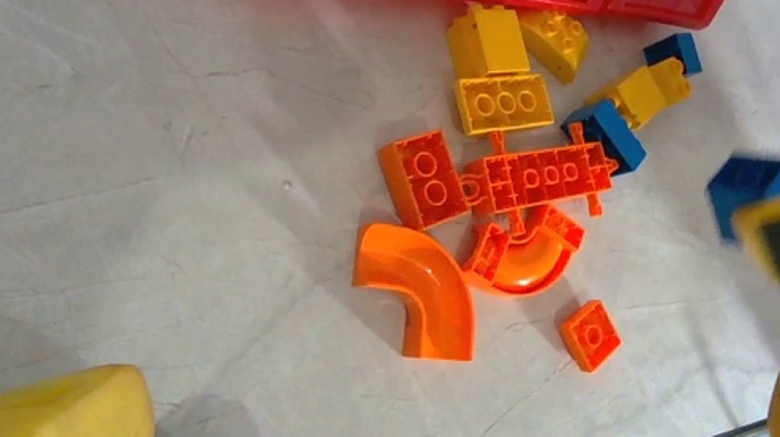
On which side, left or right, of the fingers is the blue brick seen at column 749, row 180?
right
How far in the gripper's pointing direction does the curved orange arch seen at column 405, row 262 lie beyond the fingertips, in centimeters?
19.4
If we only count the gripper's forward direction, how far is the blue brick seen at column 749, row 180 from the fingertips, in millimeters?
210
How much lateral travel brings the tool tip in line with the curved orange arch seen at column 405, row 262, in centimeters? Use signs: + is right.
-2.5
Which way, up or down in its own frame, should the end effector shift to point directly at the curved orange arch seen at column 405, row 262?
down
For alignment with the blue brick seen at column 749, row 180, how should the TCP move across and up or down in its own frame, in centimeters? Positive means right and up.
15.0, -7.3
